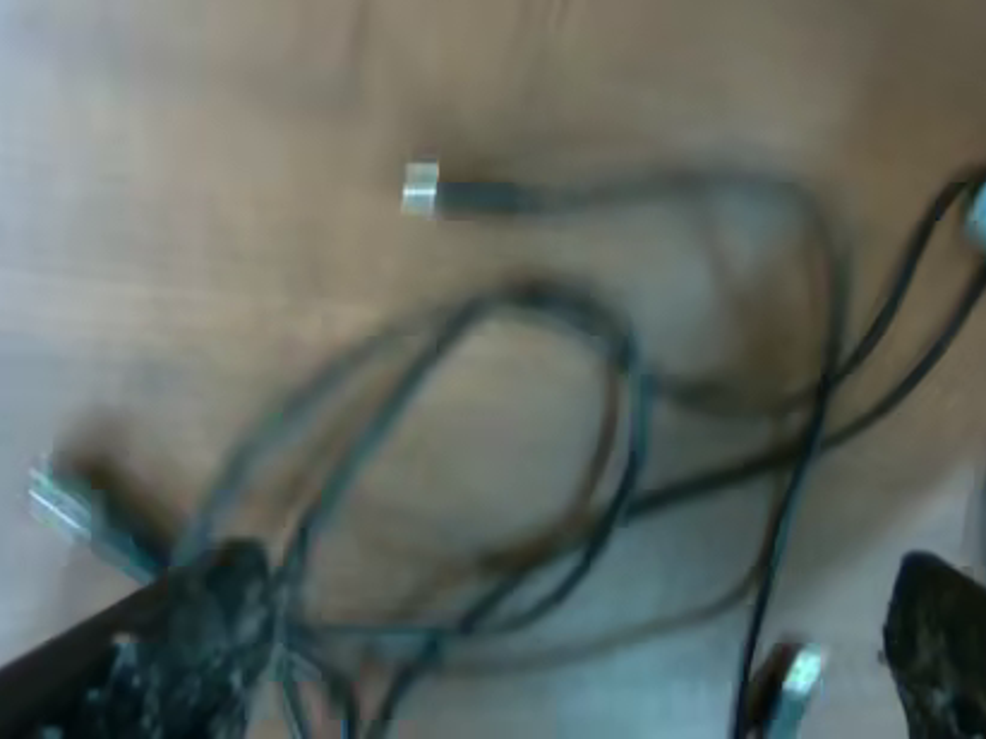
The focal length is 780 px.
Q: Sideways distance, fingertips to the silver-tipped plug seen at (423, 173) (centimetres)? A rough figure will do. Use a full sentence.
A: Compared with the fingertips, the silver-tipped plug seen at (423, 173) sits off to the side by 3 centimetres to the left.
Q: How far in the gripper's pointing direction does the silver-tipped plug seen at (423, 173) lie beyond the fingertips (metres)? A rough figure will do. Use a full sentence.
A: In the gripper's forward direction, the gap from the tips to the silver-tipped plug seen at (423, 173) measures 0.08 metres.
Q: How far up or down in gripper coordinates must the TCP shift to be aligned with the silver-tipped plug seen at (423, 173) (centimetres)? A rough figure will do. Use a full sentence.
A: For the arm to point straight at the silver-tipped plug seen at (423, 173), its up/down shift in the gripper frame is 3 centimetres up.
